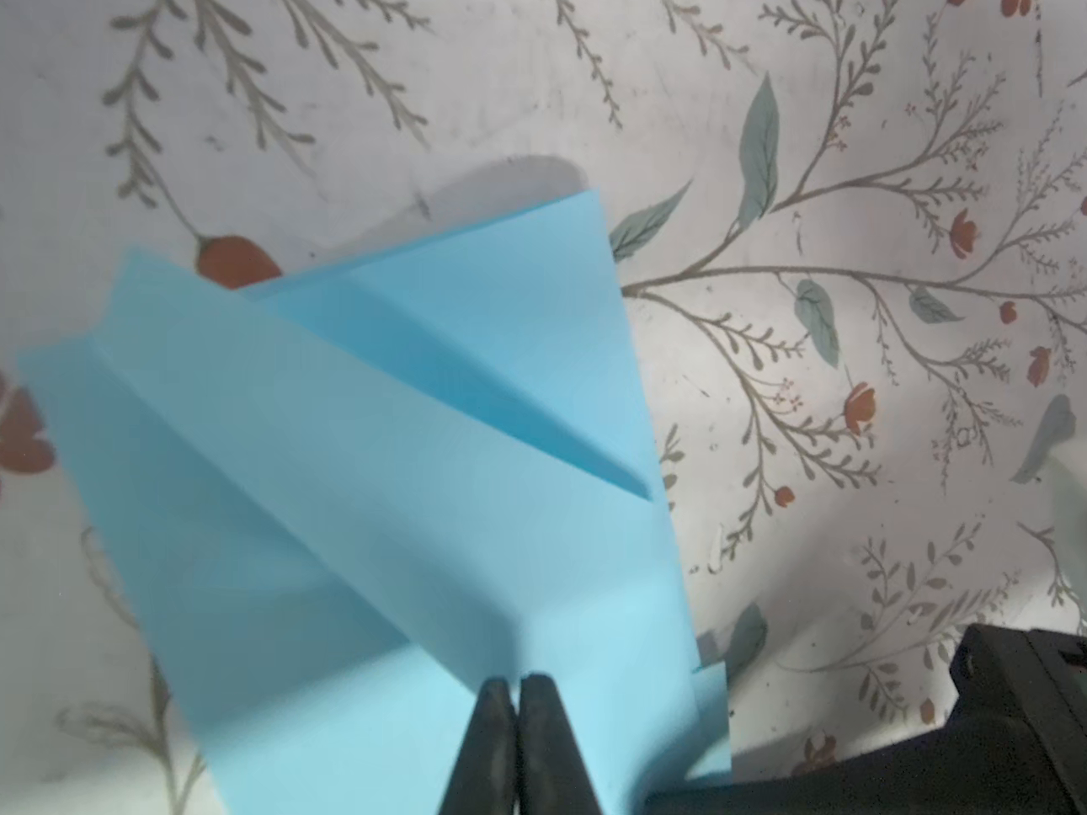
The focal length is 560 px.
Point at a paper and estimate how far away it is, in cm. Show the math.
Pixel: (375, 455)
Edge pixels: (143, 632), (665, 496)
Apparent span = √((665 - 143)² + (632 - 496)²) = 539 px
Actual span ≈ 9.7 cm
Distance from the camera = focal length × actual span / apparent span = 560 × 9.7 / 539 = 10.1 cm
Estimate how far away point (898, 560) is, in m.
0.160
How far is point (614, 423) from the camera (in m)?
0.115
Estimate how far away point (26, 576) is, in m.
0.082
